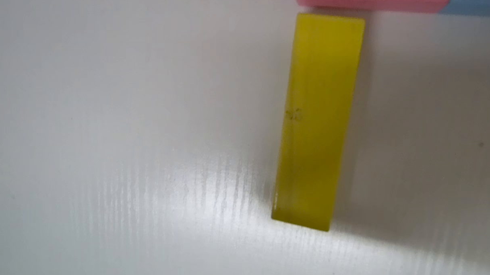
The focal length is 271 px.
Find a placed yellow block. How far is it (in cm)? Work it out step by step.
Position in the image: (319, 119)
Opposite edges: (284, 117), (347, 125)
Span in pixels = √((347 - 284)² + (125 - 117)²) = 64 px
True span ≈ 2.9 cm
Distance = focal length · true span / span in pixels = 271 · 2.9 / 64 = 12.3 cm
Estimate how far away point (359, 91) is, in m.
0.129
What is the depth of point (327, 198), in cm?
12.7
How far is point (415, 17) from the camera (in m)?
0.120
